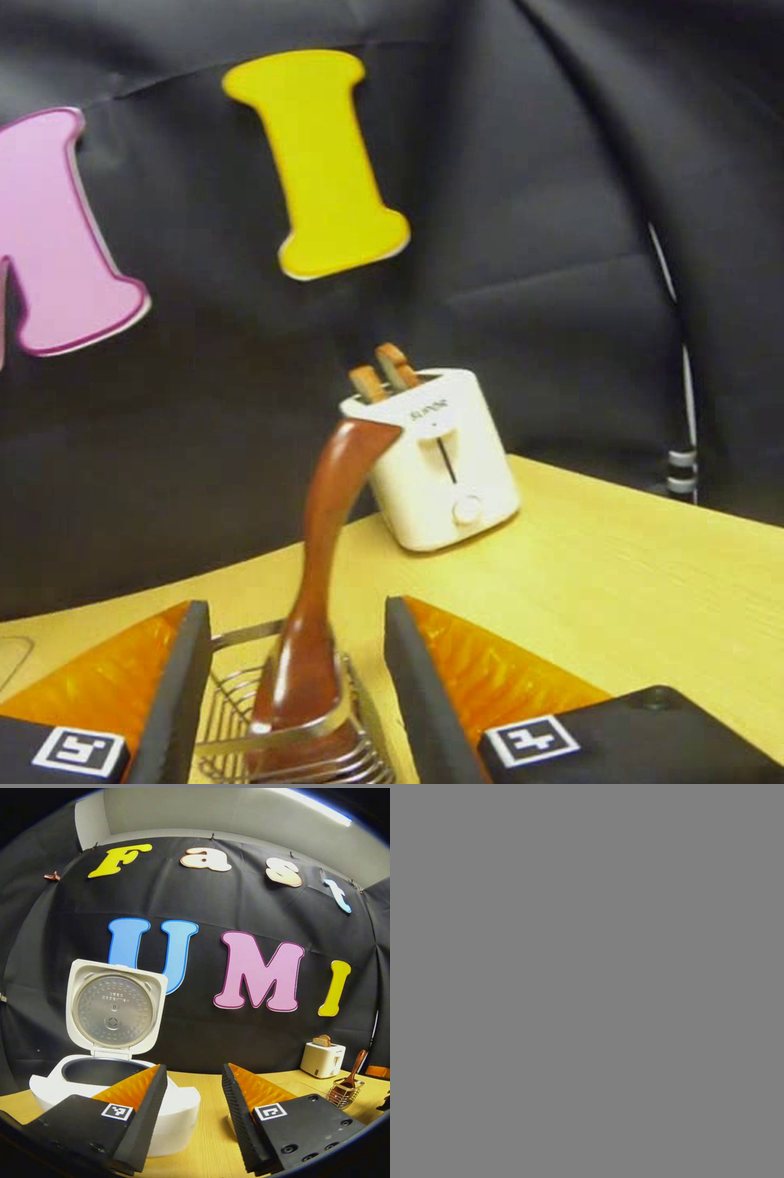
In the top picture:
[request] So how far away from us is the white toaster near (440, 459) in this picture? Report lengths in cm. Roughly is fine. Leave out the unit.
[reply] 45
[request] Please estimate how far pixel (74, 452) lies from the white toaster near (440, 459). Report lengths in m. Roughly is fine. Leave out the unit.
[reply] 0.40
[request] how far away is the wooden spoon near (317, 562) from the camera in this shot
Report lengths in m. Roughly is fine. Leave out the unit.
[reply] 0.20
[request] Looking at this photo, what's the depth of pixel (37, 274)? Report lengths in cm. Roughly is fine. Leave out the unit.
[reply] 44
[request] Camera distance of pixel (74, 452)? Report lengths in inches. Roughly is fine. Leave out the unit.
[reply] 19
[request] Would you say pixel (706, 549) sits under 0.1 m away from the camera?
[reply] No.
